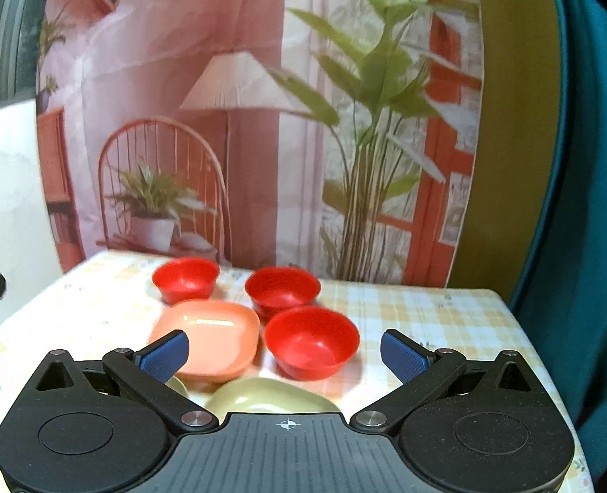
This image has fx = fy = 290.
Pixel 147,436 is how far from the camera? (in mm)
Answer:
44 millimeters
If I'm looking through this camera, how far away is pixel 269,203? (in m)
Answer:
0.632 meters
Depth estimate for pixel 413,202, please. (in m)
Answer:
0.567 meters
